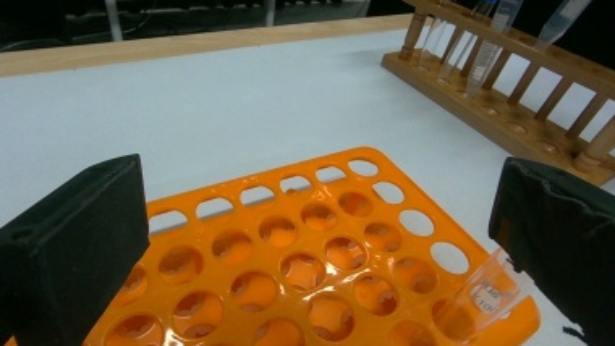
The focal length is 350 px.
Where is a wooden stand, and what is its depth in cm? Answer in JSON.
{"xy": [517, 126], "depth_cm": 32.8}
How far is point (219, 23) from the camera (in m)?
2.045
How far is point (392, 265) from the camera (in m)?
0.156
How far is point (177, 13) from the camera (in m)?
2.067
